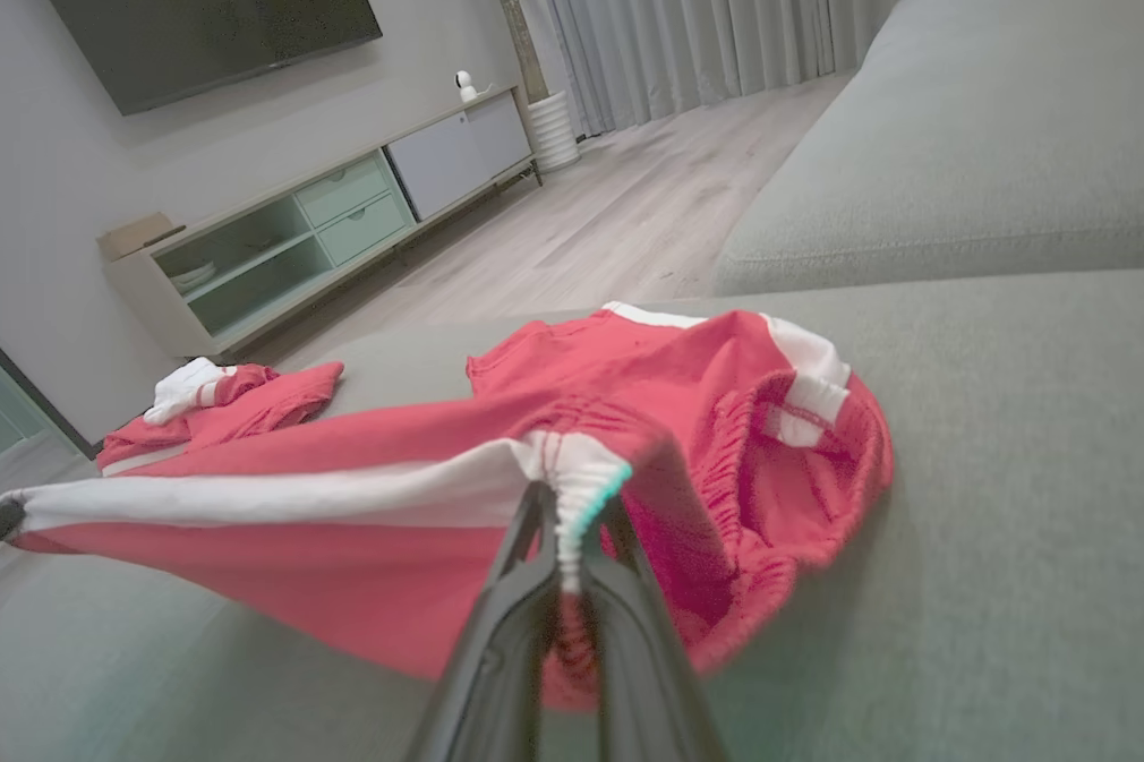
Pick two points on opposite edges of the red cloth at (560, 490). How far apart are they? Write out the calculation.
Physical span ≈ 35.3 cm
Endpoints: (25, 504), (888, 482)
Apparent span = √((888 - 25)² + (504 - 482)²) = 863 px
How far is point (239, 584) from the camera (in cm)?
19.2
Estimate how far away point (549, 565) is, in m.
0.08
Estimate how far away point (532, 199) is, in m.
2.79
